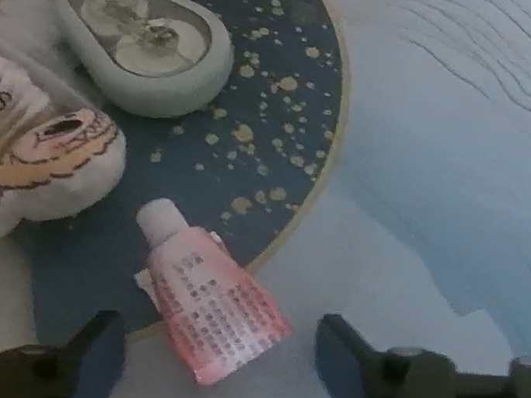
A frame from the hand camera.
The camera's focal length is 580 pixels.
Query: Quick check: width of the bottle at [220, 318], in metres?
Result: 0.021 metres
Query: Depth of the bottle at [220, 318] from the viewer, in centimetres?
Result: 13.3 centimetres
